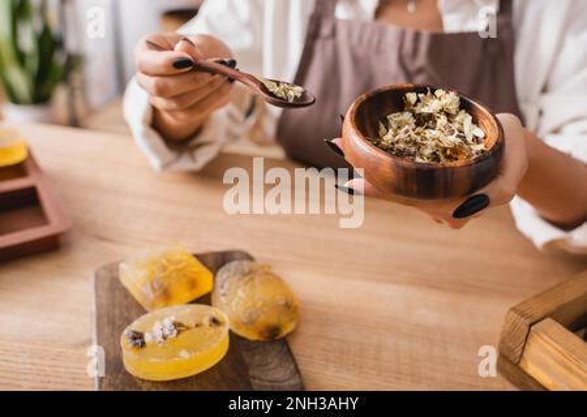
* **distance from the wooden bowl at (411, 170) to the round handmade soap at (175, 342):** 8 inches
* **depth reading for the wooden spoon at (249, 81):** 26 inches
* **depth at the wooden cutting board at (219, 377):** 25 inches
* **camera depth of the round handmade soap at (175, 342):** 25 inches
